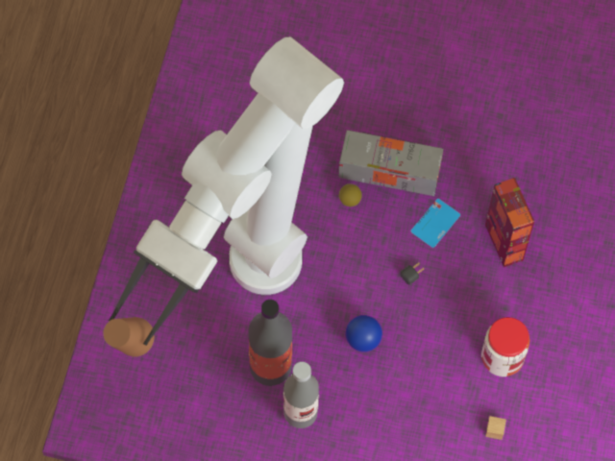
(1) What's the as-the-crow-flies distance from the ball at (363, 333) to the point at (244, 328) in m?
Solution: around 0.23 metres
(2) What's the length of the vector from the bottle at (301, 397) to the point at (414, 191) in m?
Solution: around 0.52 metres
(3) Any idea how far the point at (196, 210) is from the point at (374, 137) in m?
Solution: around 0.56 metres
(4) What's the depth to the bottle at (301, 397) in m?
Solution: around 3.71 metres
